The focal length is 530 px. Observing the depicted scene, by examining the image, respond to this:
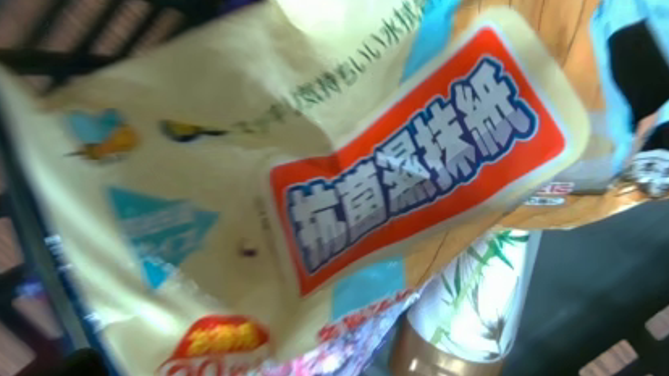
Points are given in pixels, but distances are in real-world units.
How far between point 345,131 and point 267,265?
0.151 ft

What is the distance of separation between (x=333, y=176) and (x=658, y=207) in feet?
0.501

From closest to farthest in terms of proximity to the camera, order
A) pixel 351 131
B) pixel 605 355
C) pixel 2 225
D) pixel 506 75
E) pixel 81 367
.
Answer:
1. pixel 81 367
2. pixel 506 75
3. pixel 351 131
4. pixel 2 225
5. pixel 605 355

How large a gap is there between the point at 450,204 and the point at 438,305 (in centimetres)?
7.6

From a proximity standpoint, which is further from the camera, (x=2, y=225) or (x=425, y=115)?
(x=2, y=225)

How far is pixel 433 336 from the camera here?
0.655 ft

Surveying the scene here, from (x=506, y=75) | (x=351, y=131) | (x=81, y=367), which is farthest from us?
(x=351, y=131)

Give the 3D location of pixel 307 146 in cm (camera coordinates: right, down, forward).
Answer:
(-0.8, -1.3, 16.3)

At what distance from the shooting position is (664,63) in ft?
0.411

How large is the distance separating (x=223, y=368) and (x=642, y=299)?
0.182 m

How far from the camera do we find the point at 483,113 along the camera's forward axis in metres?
0.134

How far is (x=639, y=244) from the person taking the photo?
0.728 ft

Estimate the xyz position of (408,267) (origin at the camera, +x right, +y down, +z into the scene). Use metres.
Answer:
(0.019, 0.020, 0.134)

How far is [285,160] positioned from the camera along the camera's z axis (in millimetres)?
162

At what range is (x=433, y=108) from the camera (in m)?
0.144

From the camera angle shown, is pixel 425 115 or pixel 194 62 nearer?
pixel 425 115

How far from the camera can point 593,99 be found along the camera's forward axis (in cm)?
12.7

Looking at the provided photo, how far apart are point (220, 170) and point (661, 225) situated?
18.7cm

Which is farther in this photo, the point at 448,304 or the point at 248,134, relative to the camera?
the point at 448,304

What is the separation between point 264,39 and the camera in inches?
6.58

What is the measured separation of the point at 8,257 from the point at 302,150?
0.111 meters

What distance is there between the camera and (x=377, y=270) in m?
0.138

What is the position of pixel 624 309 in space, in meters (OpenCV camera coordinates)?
(0.130, 0.054, 0.224)
